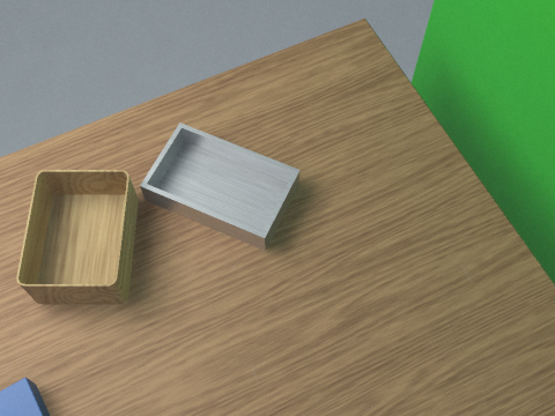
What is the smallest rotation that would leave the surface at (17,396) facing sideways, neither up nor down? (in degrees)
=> approximately 90°
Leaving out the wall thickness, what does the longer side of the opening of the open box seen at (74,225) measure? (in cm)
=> approximately 10.6 cm
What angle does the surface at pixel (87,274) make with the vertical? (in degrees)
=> approximately 90°
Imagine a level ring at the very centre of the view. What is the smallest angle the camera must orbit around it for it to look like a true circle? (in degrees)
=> approximately 27°
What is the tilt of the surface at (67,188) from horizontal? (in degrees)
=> approximately 89°
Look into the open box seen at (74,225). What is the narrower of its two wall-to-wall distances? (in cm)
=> approximately 7.9 cm
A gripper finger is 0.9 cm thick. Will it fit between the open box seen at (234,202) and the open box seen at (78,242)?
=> no
